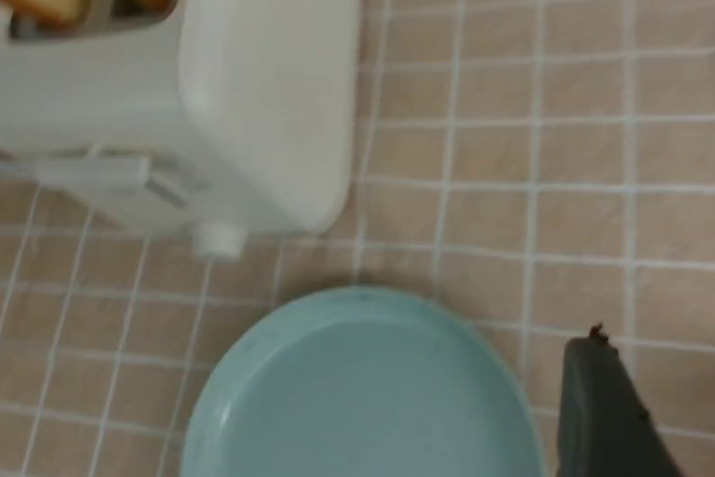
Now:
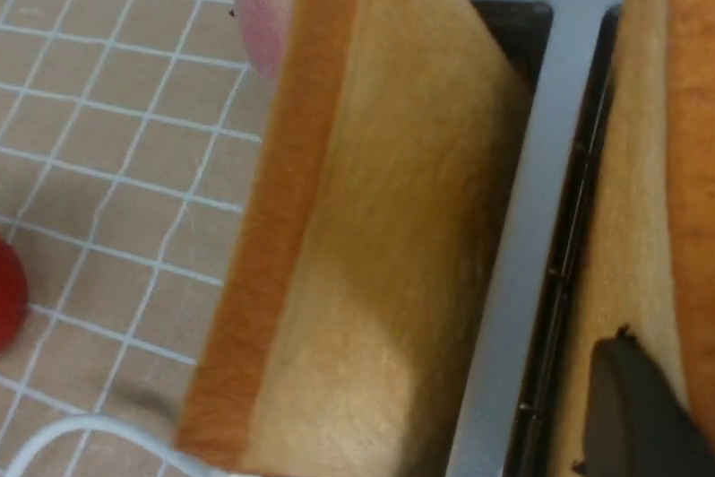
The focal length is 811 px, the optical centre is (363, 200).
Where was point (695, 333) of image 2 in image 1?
moved
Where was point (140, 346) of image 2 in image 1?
hidden
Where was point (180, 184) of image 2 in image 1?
hidden
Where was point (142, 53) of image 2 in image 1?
out of view
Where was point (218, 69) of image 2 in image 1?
out of view
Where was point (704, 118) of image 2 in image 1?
out of view
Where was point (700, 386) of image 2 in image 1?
on the gripper
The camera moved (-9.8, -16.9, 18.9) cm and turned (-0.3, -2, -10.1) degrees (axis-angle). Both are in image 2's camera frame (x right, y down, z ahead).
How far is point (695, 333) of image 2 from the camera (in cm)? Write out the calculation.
Same point in image 1: it moved, so can't triangulate
Estimated depth: about 9.9 cm
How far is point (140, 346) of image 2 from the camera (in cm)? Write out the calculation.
Same point in image 1: hidden, so can't triangulate
Estimated depth: about 41.6 cm
